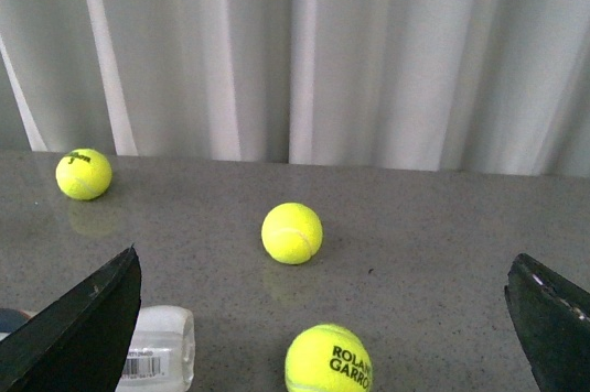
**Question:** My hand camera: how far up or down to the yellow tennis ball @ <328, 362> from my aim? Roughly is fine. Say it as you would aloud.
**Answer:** down by twenty-one centimetres

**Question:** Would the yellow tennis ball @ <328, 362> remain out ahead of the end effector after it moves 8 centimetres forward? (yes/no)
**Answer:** yes

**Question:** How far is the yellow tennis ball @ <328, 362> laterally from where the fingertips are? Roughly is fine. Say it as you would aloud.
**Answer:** right by three centimetres

